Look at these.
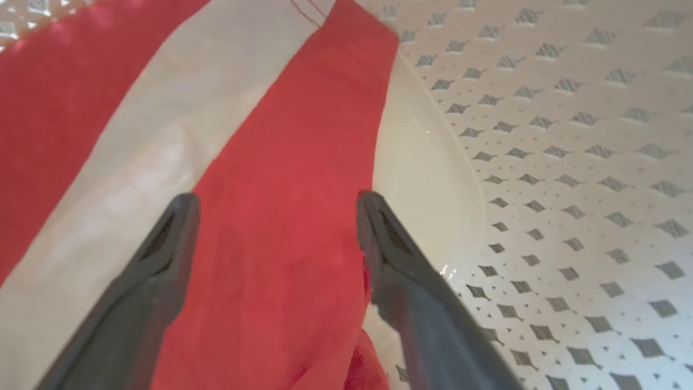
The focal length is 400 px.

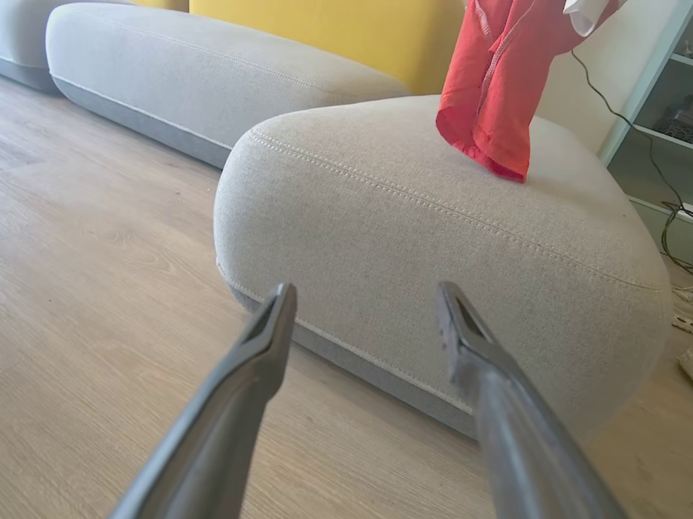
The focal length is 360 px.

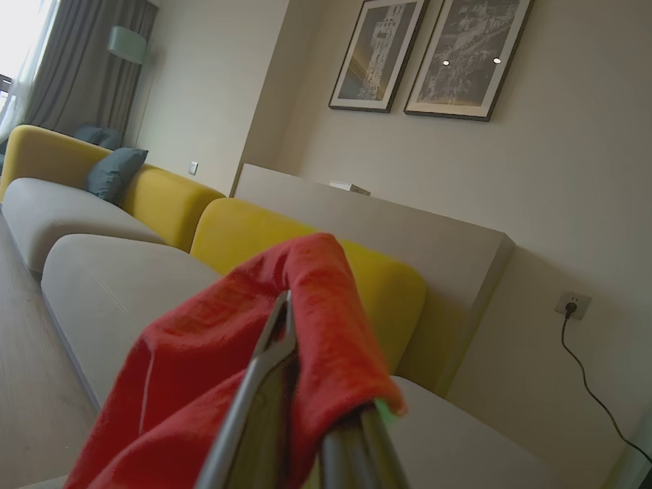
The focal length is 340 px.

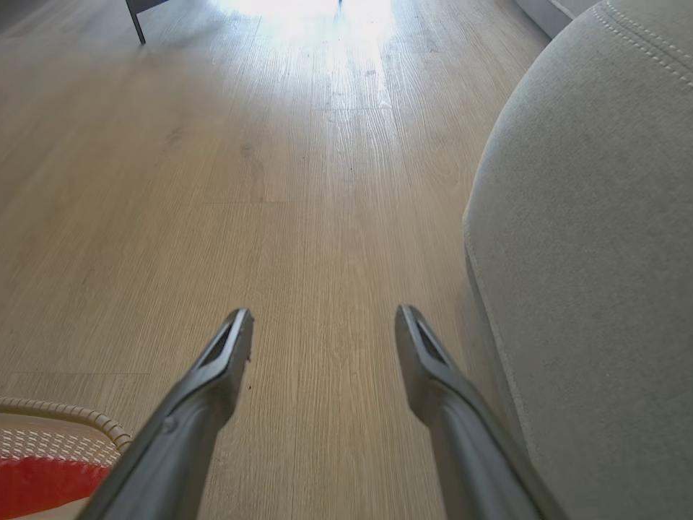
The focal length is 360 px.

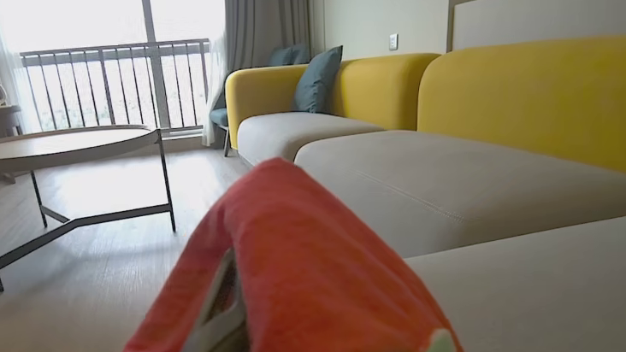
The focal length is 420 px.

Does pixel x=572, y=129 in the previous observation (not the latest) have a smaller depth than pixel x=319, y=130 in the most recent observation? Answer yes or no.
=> Yes.
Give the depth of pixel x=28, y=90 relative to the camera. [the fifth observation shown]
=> 309.5 cm.
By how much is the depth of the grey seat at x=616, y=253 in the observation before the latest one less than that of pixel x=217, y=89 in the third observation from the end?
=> 194.0 cm.
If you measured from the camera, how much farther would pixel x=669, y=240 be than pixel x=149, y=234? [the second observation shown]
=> 46.5 cm.
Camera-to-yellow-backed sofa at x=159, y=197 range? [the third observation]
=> 174.6 cm.
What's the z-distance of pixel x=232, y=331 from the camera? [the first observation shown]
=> 15.0 cm.
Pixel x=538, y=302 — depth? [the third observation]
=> 117.7 cm.
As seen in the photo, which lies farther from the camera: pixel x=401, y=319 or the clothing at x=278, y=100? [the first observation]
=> The clothing at x=278, y=100.
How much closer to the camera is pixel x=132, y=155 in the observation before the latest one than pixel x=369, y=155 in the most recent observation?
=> 67.5 cm.
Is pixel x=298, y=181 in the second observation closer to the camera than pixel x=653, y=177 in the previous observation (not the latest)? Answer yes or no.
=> No.
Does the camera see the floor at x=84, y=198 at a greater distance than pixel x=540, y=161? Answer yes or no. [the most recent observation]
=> Yes.
